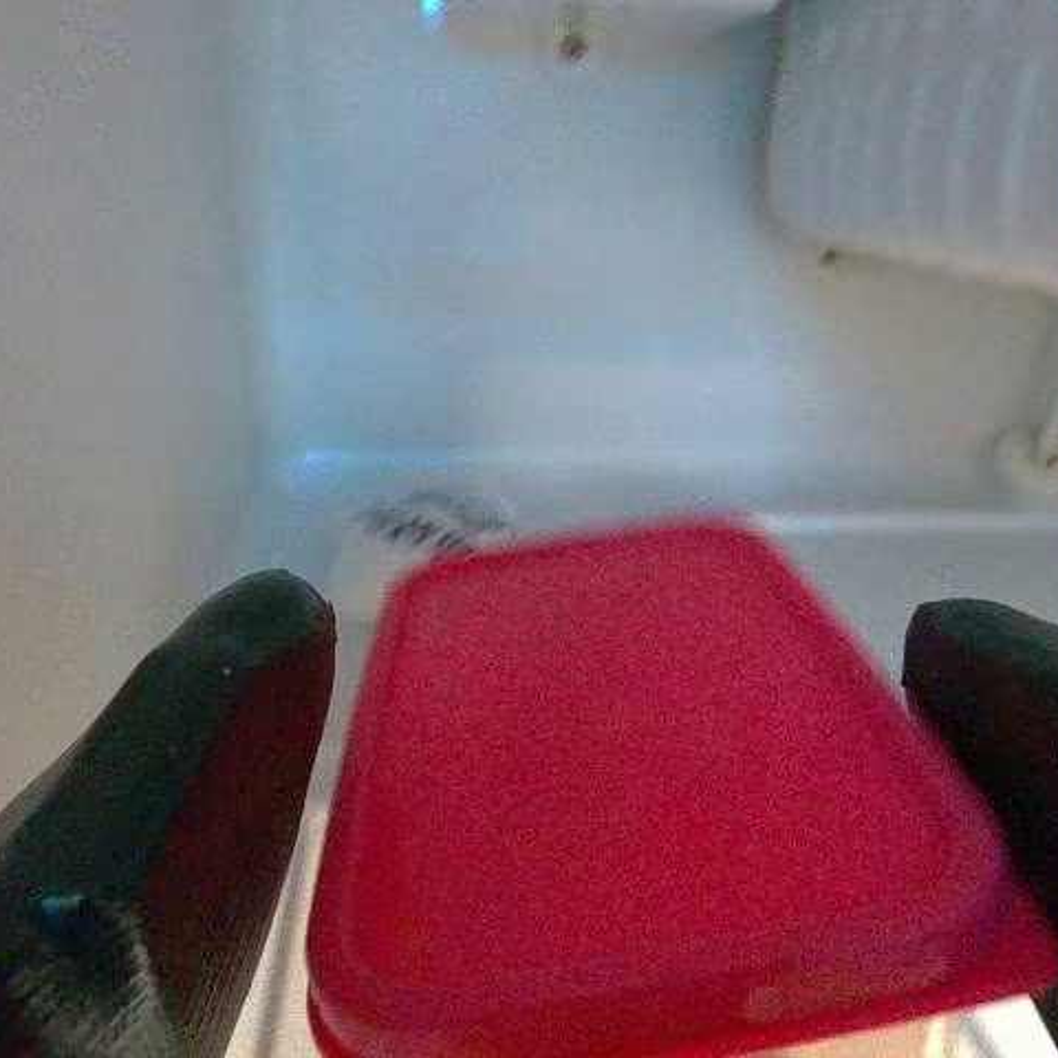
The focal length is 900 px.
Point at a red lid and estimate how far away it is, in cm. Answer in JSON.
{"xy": [644, 821], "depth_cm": 7.9}
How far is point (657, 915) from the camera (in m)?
0.071
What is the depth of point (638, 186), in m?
0.260
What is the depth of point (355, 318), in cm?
26.9
